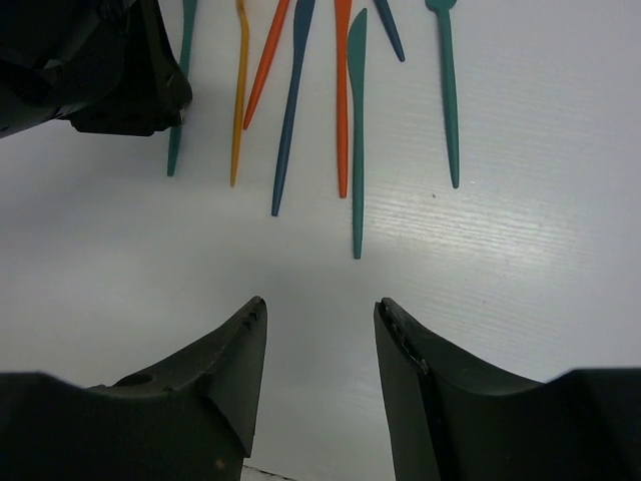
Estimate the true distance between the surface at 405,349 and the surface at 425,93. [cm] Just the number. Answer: 24.3
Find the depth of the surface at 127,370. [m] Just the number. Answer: 0.316
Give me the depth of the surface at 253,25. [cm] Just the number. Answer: 30.3
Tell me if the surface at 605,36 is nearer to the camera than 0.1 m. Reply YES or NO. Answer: NO
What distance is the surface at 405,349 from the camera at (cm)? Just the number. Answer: 9.4
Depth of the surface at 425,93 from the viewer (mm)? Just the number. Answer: 288
